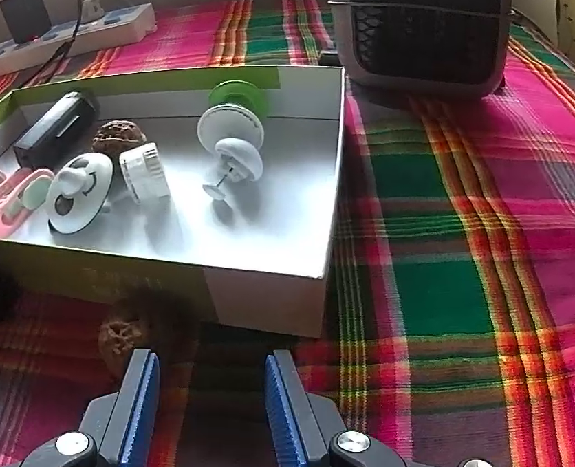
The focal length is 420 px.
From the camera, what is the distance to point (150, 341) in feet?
0.416

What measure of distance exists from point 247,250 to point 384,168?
87mm

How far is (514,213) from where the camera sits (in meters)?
0.187

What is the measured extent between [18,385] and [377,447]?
0.137 m

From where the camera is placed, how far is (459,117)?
0.810ft

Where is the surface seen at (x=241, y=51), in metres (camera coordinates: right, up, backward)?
(-0.035, 0.157, -0.341)

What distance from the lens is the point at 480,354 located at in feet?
0.456

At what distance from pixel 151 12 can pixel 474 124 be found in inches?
14.52

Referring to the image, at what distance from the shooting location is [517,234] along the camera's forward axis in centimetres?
17.7

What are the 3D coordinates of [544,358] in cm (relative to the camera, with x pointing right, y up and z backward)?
(10.1, -4.5, -13.5)

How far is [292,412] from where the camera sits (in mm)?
89

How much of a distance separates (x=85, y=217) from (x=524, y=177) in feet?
0.751

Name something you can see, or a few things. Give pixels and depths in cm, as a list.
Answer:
- grey fan heater (417,1): 21.6 cm
- green-rimmed cardboard box (266,290): 13.1 cm

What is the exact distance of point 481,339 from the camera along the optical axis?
14.3cm

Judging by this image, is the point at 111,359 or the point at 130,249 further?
the point at 130,249

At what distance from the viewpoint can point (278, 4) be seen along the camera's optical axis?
0.447m

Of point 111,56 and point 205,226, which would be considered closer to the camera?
point 205,226

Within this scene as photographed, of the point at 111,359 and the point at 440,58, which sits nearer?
the point at 111,359
